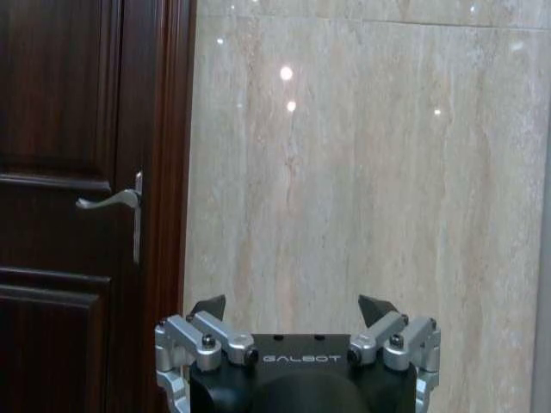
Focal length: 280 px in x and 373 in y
Let me know the depth of the spot at pixel [146, 334]. In meters, please. Just the number.
0.421
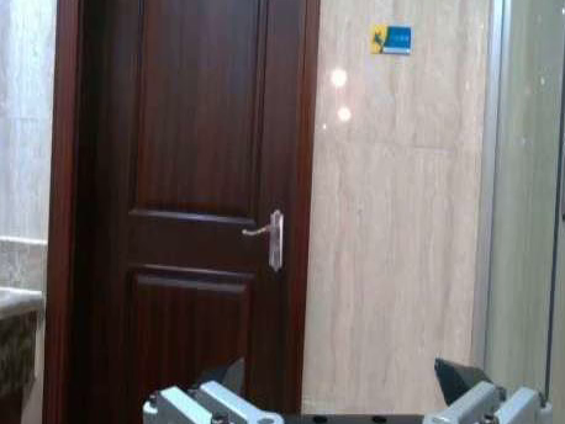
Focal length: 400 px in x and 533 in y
Let me know the depth of the spot at pixel [408, 109]. In meters, please. Just the number.
1.203
